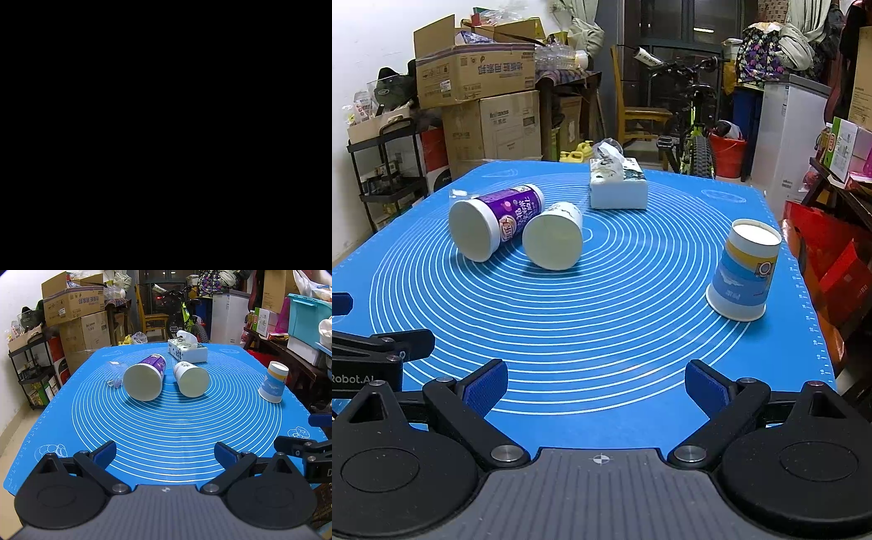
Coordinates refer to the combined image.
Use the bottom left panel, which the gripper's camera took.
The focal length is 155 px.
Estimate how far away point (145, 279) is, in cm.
223.6
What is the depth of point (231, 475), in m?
0.07
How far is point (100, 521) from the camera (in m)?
0.04
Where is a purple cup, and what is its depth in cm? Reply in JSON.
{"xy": [145, 378], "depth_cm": 29.4}
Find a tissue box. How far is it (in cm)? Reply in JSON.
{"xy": [187, 349], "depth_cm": 44.0}
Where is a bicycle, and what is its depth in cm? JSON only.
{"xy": [187, 317], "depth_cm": 120.2}
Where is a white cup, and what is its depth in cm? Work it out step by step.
Location: (191, 379)
Edge pixels: (183, 395), (195, 365)
Span in pixels = √((195 - 183)² + (395 - 365)²) = 32 px
Real span ≈ 6.6 cm
Distance = focal length · real span / span in pixels = 155 · 6.6 / 32 = 32.0 cm
